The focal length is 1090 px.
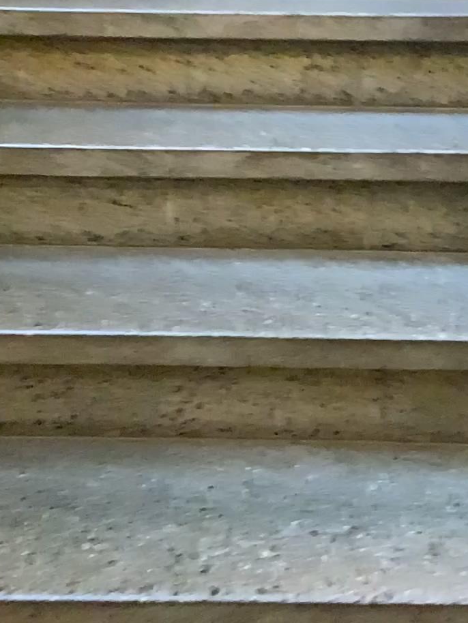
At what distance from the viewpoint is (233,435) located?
146cm

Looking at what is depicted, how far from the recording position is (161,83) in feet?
6.04

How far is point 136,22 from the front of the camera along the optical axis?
1.98 m

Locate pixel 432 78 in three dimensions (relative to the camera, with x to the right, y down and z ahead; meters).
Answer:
(0.34, -0.40, 1.83)

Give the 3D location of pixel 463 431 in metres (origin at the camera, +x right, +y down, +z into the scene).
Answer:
(0.30, 0.16, 1.44)

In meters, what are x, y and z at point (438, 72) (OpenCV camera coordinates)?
(0.35, -0.41, 1.83)

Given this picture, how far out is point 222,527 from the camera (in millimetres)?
1275

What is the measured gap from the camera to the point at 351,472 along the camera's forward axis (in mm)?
1395

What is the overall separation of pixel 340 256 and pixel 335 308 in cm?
21

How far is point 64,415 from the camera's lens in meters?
1.47

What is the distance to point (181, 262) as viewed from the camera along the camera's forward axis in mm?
1578

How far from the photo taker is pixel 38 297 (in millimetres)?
1476

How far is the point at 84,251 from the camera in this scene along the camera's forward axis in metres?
1.65
